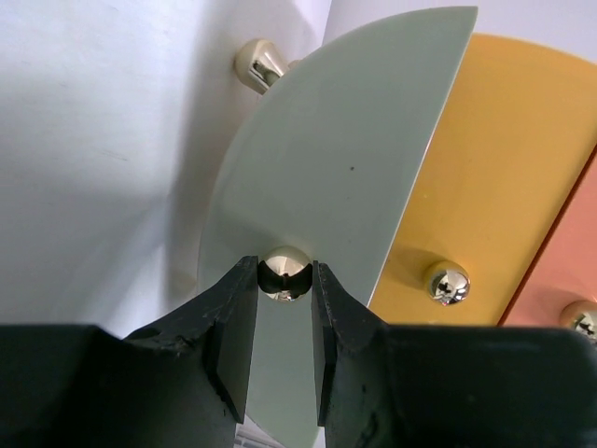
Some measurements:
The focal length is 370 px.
Operator: Compare the depth of the spot at pixel (98,271) and the spot at pixel (343,254); which is closer to the camera? Answer in a sentence.
Robot: From the camera's viewpoint, the closer of the spot at pixel (98,271) and the spot at pixel (343,254) is the spot at pixel (98,271).
Operator: I need the actual distance from the pale green drawer at (326,140) to the spot at pixel (343,254), not the on-screen one. Measure in centimetres. No need to be exact. Answer in a sentence.
Robot: Going straight from the pale green drawer at (326,140) to the spot at pixel (343,254) covers 5 cm.
Operator: From this vantage point, how far off is the pale green drawer at (326,140) in centimetres? No need to be exact. Answer in a sentence.
Robot: Seen from the camera, the pale green drawer at (326,140) lies at a depth of 14 cm.
Operator: Distance from the spot at pixel (98,271) to the small shiny knob at (284,273) in centimetres? No need to be exact. Answer in a sentence.
Robot: The actual distance between the small shiny knob at (284,273) and the spot at pixel (98,271) is close to 6 cm.
Operator: Need to know the nearer one: the small shiny knob at (284,273) or the spot at pixel (206,135). Answer in a sentence.
Robot: Weighing the small shiny knob at (284,273) against the spot at pixel (206,135) for camera distance, the nearer is the small shiny knob at (284,273).
Operator: The spot at pixel (206,135) is how far from the spot at pixel (37,37) in centimetres? No need to be exact. Answer in a sentence.
Robot: A string stretched from the spot at pixel (37,37) to the spot at pixel (206,135) would measure 10 cm.
Operator: From the camera's point of view, is the spot at pixel (4,371) or the spot at pixel (37,37) farther away? Answer in a sentence.
Robot: Of the spot at pixel (37,37) and the spot at pixel (4,371), the one sitting further away is the spot at pixel (37,37).
Operator: How do the spot at pixel (361,268) and the spot at pixel (434,243) compare, which is closer to the camera? Answer in a sentence.
Robot: Between the spot at pixel (361,268) and the spot at pixel (434,243), the one closer to the camera is the spot at pixel (361,268).
